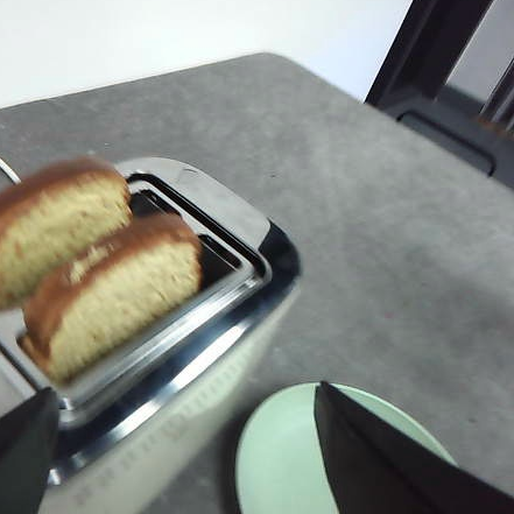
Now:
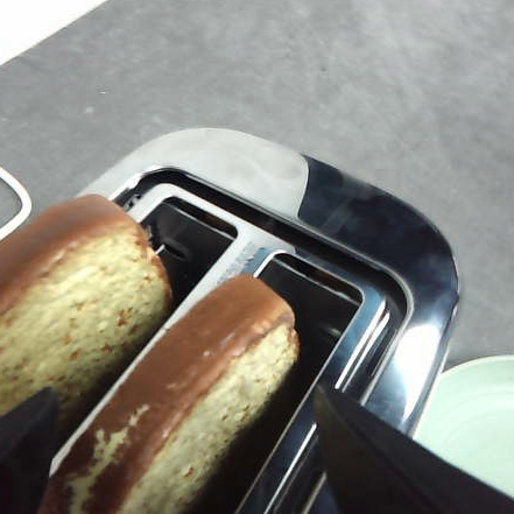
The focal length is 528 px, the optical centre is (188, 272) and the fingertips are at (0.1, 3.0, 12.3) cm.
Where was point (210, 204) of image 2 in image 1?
[169, 198]
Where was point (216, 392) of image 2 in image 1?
[151, 256]
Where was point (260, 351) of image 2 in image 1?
[178, 252]
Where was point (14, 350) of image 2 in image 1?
[48, 220]
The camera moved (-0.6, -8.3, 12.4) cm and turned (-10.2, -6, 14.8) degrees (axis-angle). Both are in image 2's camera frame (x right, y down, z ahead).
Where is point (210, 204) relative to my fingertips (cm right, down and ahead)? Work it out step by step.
Match in image 1: (169, 198)
Lens distortion: small
Without the rotation = (169, 198) rotated by (10.2, 6, -14.8) degrees = (193, 100)
Disparity in y = 100 - 204 = -104 px
Pixels from centre = 100 - 272 = -172 px
Depth = (focal length * move down - pixels from centre * move ahead) / disparity = (528 * (-8.3) - (-172) * 12.4) / (-104) = (-4382.4 - (-2132.8)) / (-104) = -2249.6 / (-104) = 21.6 cm
Right of the camera = (x - centre x) * depth / focal length = (210 - 188) * 21.6 / 528 = 0.9 cm
Down from the camera = (y - centre y) * depth / focal length = (204 - 272) * 21.6 / 528 = -2.8 cm
From the fingertips = (right, down, depth) - fingertips = (0.9, -2.8, 21.6) - (0.1, 3.0, 12.3) = (0.8, -5.8, 9.3) cm
Between the fingers? no
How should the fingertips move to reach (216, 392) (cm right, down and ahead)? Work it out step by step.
Match in image 1: (151, 256)
Lens distortion: small
Without the rotation = (151, 256) rotated by (10.2, 6, -14.8) degrees = (191, 165)
Disparity in y = 165 - 392 = -227 px
Pixels from centre = 165 - 272 = -107 px
Depth = (focal length * move down - pixels from centre * move ahead) / disparity = (528 * (-8.3) - (-107) * 12.4) / (-227) = (-4382.4 - (-1326.8)) / (-227) = -3055.6 / (-227) = 13.5 cm
Right of the camera = (x - centre x) * depth / focal length = (216 - 188) * 13.5 / 528 = 0.7 cm
Down from the camera = (y - centre y) * depth / focal length = (392 - 272) * 13.5 / 528 = 3.1 cm
From the fingertips = (right, down, depth) - fingertips = (0.7, 3.1, 13.5) - (0.1, 3.0, 12.3) = (0.6, 0.1, 1.2) cm
Between the fingers? maybe
